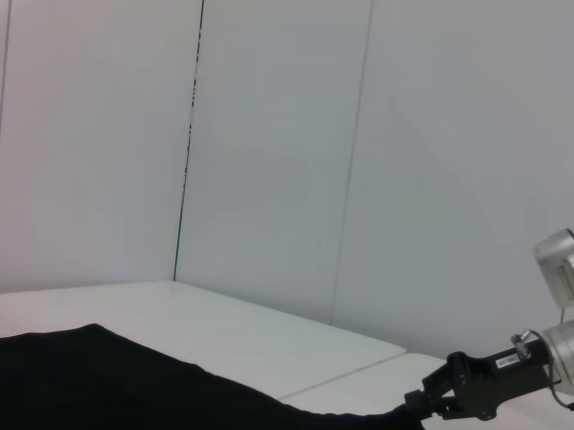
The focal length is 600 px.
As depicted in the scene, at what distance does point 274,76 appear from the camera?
45.04 inches

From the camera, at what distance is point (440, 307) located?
3.210ft

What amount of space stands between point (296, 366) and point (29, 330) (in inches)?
14.40

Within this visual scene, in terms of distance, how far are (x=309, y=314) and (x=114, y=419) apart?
574mm

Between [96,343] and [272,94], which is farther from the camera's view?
[272,94]

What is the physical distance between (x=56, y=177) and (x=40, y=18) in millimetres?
265

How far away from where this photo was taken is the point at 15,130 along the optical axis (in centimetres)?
99.4

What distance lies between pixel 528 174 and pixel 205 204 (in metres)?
0.609

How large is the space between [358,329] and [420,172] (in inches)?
11.44

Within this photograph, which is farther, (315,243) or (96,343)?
(315,243)

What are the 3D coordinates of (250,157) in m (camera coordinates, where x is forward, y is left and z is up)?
(1.168, 0.070, 0.112)

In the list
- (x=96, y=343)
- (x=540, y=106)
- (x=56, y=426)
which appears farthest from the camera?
(x=540, y=106)

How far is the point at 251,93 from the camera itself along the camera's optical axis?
1.169 metres

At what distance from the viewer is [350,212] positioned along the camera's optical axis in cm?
106.1

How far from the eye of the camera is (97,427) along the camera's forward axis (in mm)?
543

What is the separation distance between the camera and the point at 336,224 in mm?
1076

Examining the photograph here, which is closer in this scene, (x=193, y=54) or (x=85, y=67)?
(x=85, y=67)

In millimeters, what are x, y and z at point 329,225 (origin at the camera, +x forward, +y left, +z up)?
(1084, -76, -20)

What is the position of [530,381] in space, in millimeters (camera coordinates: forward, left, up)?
(557, -222, -152)

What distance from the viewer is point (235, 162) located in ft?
3.891

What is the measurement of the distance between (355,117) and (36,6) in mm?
563

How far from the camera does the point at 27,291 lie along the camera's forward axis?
1037 millimetres

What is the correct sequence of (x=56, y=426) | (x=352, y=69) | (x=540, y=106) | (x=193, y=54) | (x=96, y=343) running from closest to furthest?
(x=56, y=426) → (x=96, y=343) → (x=540, y=106) → (x=352, y=69) → (x=193, y=54)
